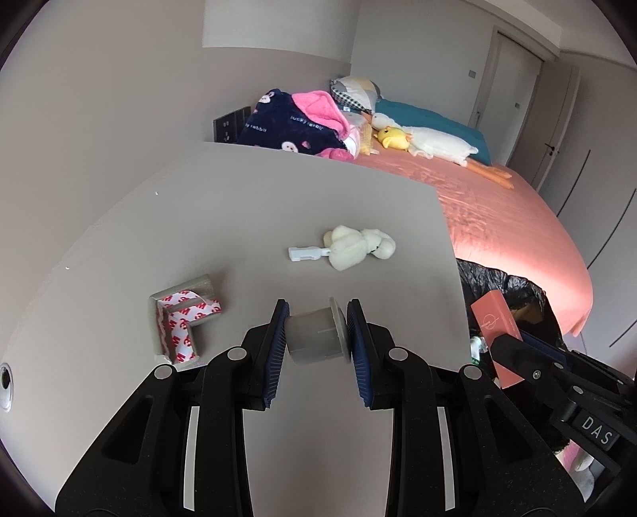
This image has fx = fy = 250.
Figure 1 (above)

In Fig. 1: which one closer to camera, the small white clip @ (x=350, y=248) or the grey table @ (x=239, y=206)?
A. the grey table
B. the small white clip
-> B
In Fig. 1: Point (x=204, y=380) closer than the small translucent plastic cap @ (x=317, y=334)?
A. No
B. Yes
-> B
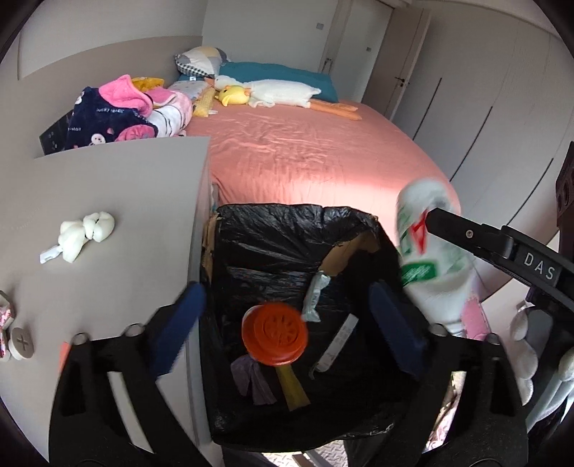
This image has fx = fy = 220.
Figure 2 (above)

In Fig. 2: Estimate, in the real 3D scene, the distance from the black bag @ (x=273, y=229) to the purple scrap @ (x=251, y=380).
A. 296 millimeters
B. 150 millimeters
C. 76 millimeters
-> A
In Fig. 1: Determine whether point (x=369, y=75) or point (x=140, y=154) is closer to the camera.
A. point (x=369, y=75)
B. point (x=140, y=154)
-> B
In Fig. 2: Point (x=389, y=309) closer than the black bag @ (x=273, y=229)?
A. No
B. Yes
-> B
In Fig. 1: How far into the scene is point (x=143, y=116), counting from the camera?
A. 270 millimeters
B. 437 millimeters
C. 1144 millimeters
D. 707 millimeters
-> A
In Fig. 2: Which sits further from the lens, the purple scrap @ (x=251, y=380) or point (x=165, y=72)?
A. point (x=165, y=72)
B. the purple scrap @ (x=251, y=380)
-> A
